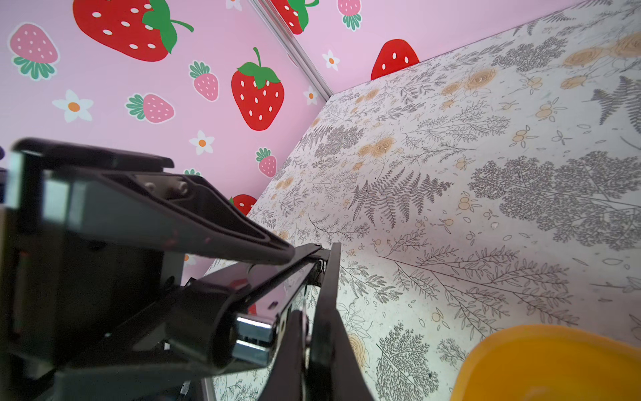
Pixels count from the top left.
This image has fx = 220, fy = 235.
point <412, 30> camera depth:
49.9 cm
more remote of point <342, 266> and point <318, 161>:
point <318, 161>
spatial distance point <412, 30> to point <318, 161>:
34.2 cm
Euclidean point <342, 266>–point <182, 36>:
67.3 cm
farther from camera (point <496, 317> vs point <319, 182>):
point <319, 182>
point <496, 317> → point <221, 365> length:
21.1 cm
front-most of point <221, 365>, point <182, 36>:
point <221, 365>
